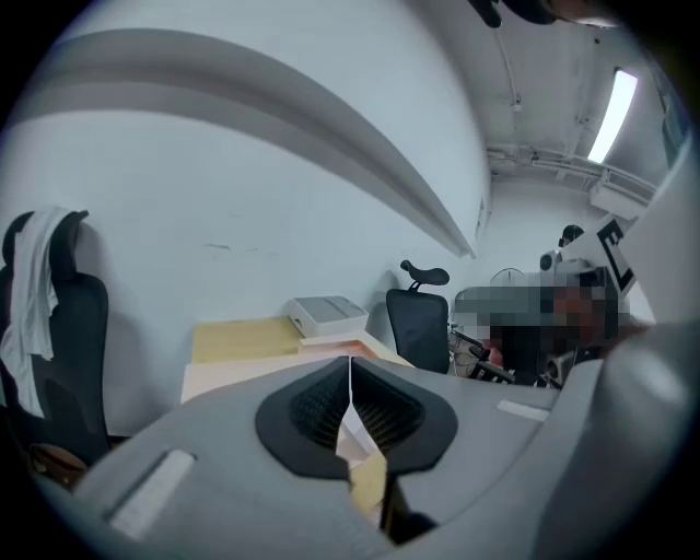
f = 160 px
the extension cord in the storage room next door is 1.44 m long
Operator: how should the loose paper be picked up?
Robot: gently, by an edge, without creasing it
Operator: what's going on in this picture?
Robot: it's a fisheye view from a gripper in a white-walled room, with office chairs and a table with papers and a pale box on it.
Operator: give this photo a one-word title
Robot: workspace
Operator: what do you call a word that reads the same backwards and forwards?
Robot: it's called a palindrome.
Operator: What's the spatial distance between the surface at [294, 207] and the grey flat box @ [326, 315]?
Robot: I get 401 mm.
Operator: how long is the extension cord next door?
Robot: 1.44 m
